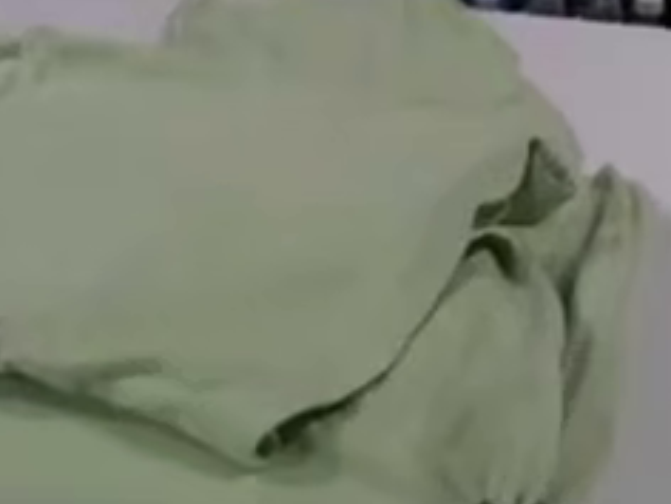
the spot at pixel column 63, row 15 depth from viewpoint: 538 mm
camera distance difference the spot at pixel column 467, row 229 vs the spot at pixel column 655, row 494: 65 mm
the shirt seen at column 55, row 220 ↔ the spot at pixel column 655, row 494 distance: 230 mm
depth to the shirt seen at column 55, row 220: 358 mm
